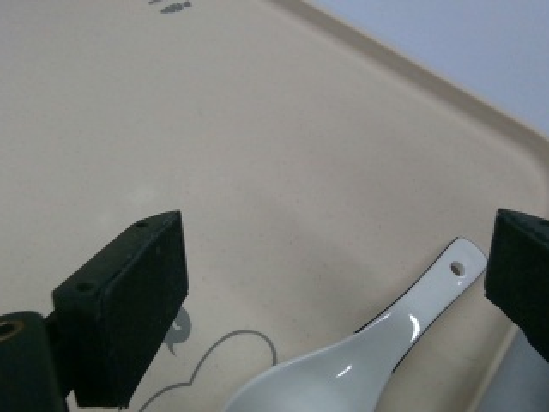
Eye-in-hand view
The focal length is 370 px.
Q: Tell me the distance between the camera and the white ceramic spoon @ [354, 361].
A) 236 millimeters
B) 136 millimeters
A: B)
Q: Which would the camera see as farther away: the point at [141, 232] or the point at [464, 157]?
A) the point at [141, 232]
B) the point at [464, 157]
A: B)
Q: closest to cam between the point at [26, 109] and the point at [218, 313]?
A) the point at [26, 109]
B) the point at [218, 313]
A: B)
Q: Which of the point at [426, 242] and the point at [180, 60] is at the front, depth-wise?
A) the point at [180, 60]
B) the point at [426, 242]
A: B)
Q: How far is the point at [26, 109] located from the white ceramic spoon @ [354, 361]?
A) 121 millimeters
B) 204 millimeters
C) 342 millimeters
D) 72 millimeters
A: B)
